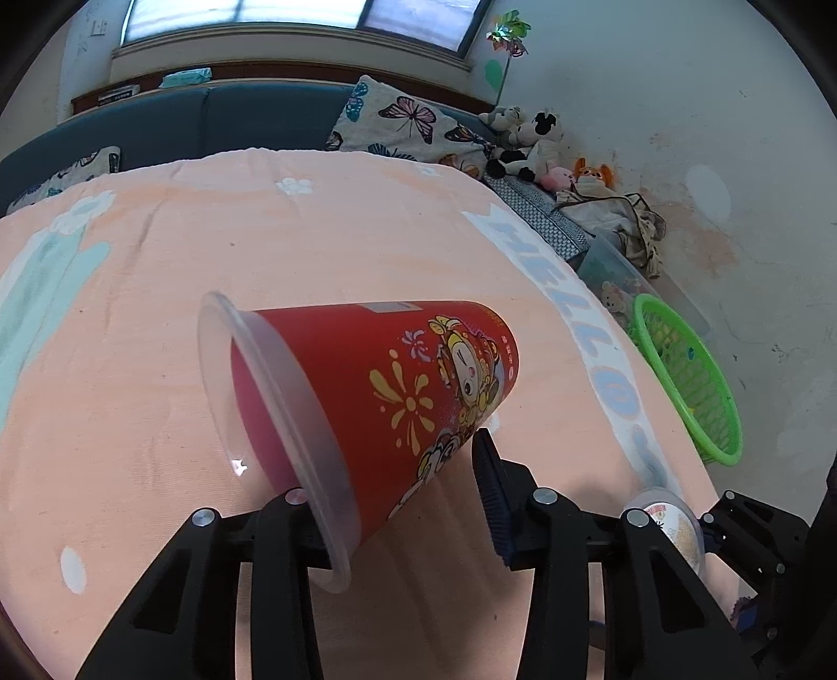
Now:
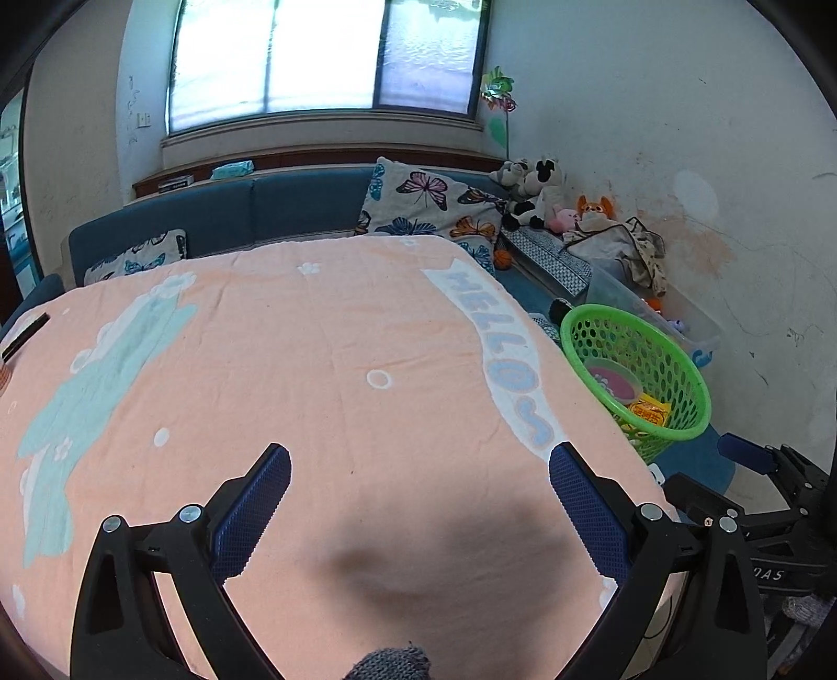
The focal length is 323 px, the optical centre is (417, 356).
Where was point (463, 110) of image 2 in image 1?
[454, 48]
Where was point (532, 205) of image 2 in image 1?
[523, 156]
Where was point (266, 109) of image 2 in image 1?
[236, 17]
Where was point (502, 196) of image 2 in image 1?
[490, 140]
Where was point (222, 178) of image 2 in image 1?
[172, 86]
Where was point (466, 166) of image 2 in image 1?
[451, 102]
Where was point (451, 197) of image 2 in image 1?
[439, 131]
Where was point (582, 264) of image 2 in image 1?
[576, 229]
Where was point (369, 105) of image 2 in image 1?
[354, 25]
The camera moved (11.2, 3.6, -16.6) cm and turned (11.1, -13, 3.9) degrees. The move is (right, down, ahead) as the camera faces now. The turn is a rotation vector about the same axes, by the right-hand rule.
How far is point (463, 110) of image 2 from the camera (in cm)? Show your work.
In image 1: (454, 48)
Lens distortion: too large to triangulate
Depth ≈ 169.5 cm
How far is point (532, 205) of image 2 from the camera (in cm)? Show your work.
In image 1: (523, 156)
Lens distortion: too large to triangulate
Depth ≈ 122.2 cm
